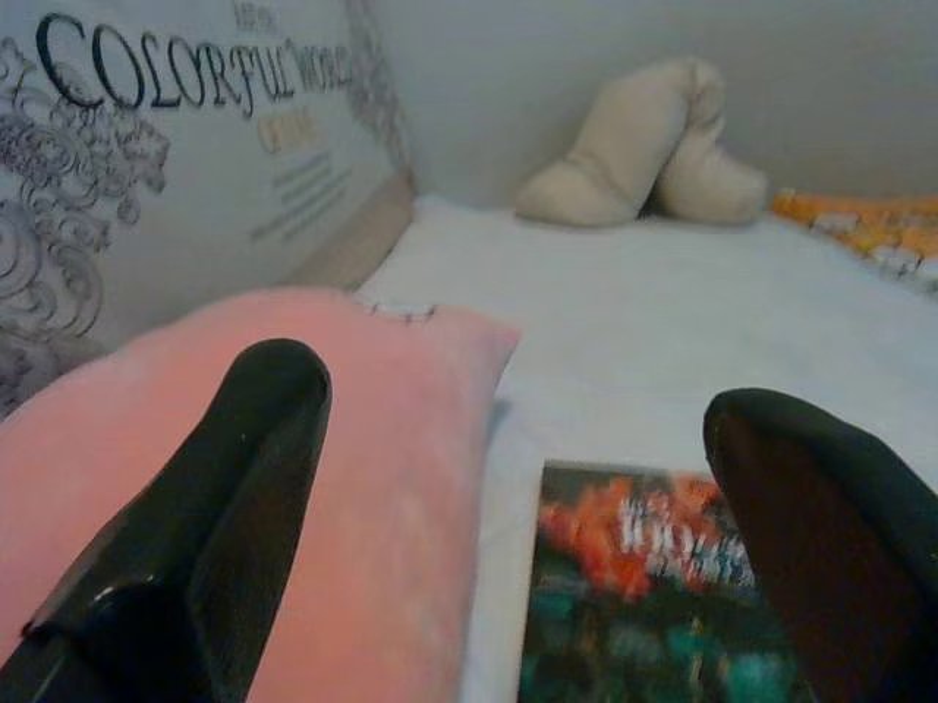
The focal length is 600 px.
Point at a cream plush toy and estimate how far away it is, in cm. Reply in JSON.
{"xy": [652, 128], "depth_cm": 106.3}
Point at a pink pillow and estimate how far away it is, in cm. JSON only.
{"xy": [370, 629], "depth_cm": 20.3}
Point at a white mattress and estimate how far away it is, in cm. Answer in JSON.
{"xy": [647, 318], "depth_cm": 73.2}
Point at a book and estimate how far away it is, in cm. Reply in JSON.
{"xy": [650, 611], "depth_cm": 33.7}
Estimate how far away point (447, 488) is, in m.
0.28
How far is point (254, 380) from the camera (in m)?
0.09
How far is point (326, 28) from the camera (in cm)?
90.3
